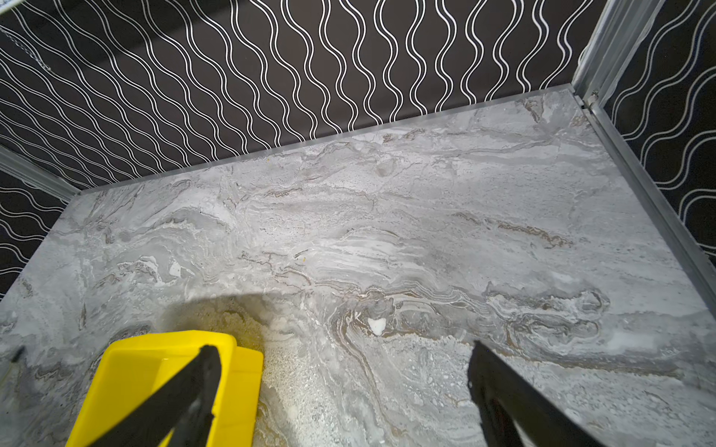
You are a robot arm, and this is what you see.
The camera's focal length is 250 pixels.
- more distant of pixel (348, 331) / pixel (220, 393): Pixel (348, 331)
- depth reading for pixel (518, 249): 288 mm
- pixel (518, 358) z-depth: 241 mm
